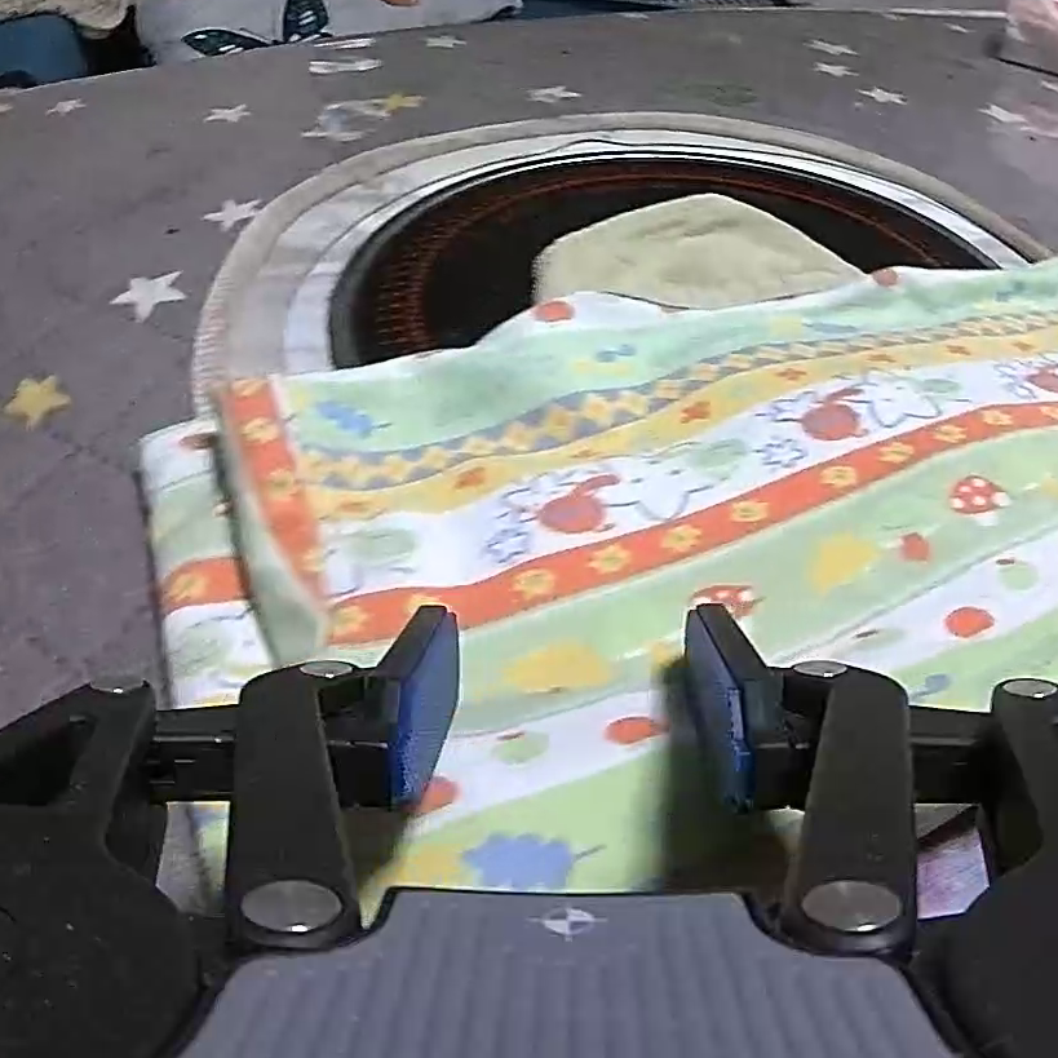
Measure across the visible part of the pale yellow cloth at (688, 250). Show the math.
Physical span ≈ 9.6 cm
Edges: (543, 250), (829, 250)
Apparent span = 829 − 543 = 286 px
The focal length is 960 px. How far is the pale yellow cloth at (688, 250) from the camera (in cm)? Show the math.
Distance from the camera = focal length × physical span ÷ apparent span = 960 × 9.6 ÷ 286 = 32.2 cm
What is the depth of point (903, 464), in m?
0.21
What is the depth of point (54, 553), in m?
0.20
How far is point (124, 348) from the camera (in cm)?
26.8
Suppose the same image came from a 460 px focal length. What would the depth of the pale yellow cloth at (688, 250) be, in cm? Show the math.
Distance from the camera = focal length × physical span ÷ apparent span = 460 × 9.6 ÷ 286 = 15.4 cm
